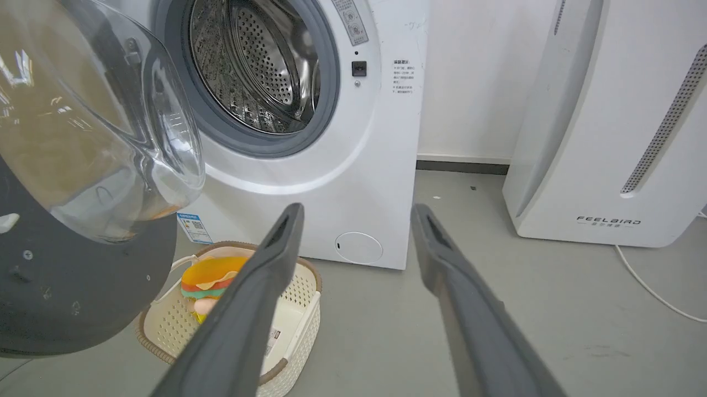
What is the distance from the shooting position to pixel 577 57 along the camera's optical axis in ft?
1.616

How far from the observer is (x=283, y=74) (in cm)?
82.4

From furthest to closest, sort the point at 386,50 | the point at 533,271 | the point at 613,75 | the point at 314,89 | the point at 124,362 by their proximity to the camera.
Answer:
the point at 314,89, the point at 533,271, the point at 124,362, the point at 613,75, the point at 386,50

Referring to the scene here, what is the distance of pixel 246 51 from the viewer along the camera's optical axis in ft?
2.633

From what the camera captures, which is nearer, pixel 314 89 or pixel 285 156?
pixel 285 156

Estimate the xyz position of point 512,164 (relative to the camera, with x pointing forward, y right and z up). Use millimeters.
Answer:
(803, 481, 93)

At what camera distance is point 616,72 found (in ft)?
1.487

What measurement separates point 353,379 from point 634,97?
73.7cm

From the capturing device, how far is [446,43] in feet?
2.577

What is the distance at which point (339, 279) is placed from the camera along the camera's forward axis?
68.9 centimetres

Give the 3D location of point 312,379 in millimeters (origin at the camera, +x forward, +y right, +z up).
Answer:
(510, -75, -354)

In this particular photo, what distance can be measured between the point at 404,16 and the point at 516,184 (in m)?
0.612

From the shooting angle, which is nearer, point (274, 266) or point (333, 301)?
point (274, 266)

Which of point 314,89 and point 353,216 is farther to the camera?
point 314,89

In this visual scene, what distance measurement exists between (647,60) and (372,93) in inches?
18.60

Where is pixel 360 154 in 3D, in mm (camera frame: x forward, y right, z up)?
(489, 16, 73)

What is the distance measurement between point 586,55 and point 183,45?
75.7 centimetres

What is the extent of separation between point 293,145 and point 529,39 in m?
0.726

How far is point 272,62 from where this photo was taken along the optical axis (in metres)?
0.810

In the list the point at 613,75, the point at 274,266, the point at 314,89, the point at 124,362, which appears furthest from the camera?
the point at 314,89

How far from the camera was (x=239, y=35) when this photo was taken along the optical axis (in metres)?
0.780

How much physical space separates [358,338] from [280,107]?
0.717 meters

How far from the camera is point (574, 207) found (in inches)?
25.31
